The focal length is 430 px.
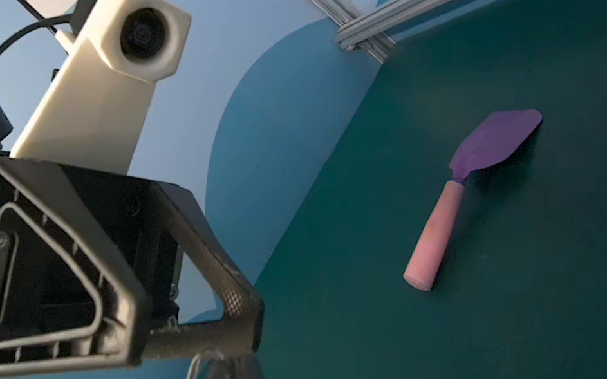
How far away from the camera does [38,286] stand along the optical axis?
0.127m

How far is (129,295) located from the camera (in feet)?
0.363

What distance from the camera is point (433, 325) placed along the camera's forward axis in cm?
42.3

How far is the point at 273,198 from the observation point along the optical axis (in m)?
0.797

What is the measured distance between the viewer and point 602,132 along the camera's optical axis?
0.399m

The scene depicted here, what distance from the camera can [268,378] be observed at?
571 millimetres

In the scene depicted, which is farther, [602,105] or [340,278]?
[340,278]

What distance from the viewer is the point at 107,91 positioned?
0.497 feet

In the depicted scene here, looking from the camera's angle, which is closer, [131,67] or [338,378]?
[131,67]

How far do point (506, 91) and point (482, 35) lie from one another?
13.7 centimetres

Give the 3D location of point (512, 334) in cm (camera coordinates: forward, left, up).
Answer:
(36.5, -14.7, -9.6)

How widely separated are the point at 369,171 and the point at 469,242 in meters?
0.229

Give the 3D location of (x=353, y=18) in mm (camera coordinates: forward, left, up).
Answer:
(820, -89, 308)

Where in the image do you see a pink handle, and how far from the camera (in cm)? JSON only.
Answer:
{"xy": [433, 240], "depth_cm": 44.3}

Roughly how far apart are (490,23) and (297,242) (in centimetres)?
40.1

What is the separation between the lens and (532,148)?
0.446 meters

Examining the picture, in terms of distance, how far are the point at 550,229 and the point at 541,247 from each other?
0.016 metres

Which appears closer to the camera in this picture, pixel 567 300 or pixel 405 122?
pixel 567 300
